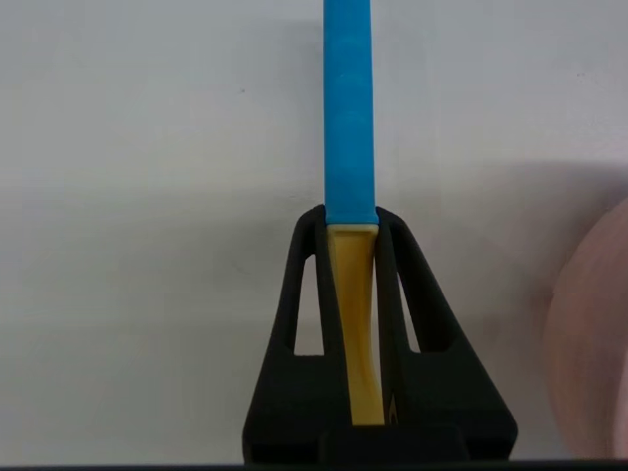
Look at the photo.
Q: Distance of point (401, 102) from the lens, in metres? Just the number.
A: 0.160
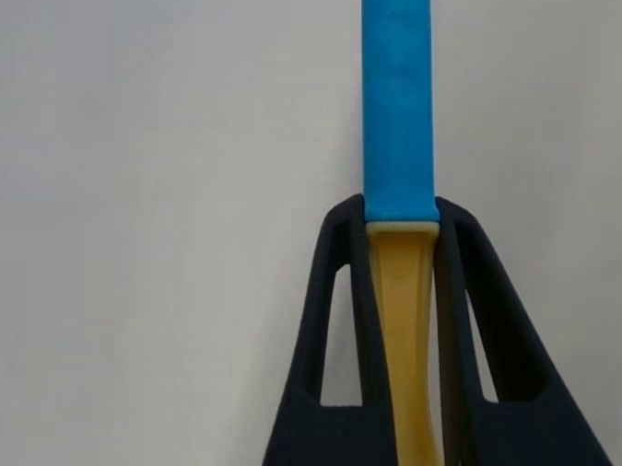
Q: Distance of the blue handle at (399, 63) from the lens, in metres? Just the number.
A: 0.114
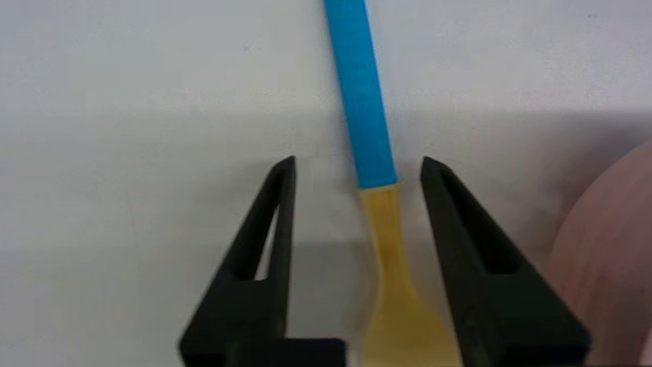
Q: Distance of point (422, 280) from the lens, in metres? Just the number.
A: 0.150
